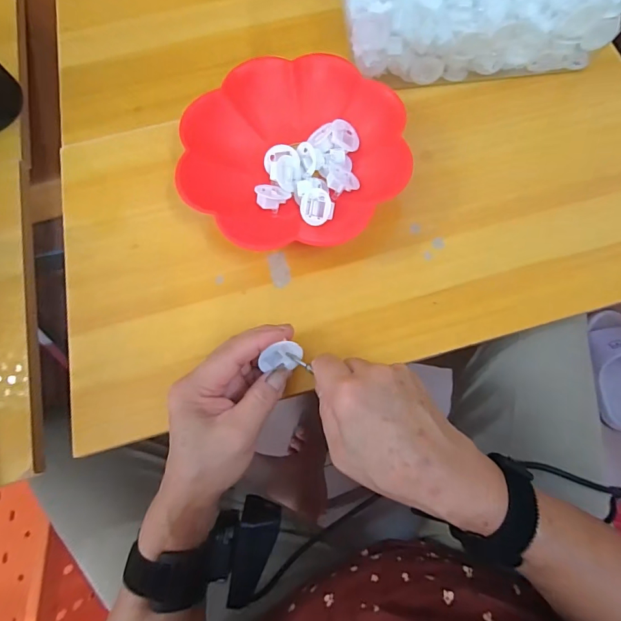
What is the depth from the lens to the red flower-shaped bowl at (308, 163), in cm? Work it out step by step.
Opposite edges: (176, 163), (412, 163)
True size across the line of sight ~ 22.0 cm
Size in pixels = 412 - 176 = 236 px
Focal length ~ 410 px
Distance = focal length * true size / size in pixels = 410 * 22.0 / 236 = 38.2 cm
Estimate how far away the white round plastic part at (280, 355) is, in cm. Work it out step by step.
Opposite edges: (257, 360), (303, 353)
True size across the line of sight ~ 3.5 cm
Size in pixels = sqrt((303 - 257)**2 + (360 - 353)**2) = 47 px
Distance = focal length * true size / size in pixels = 410 * 3.5 / 47 = 30.5 cm
